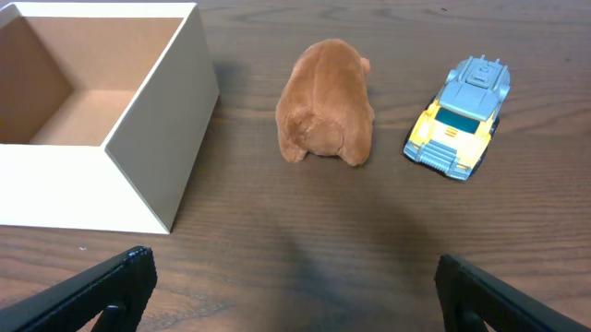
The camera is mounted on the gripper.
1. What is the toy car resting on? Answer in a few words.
On a wooden surface.
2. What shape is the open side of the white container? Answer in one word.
Rectangular
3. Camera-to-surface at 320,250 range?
around 22.9 cm
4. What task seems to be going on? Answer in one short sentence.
The gripper seems to be getting ready to pick up toys and put them in a box.
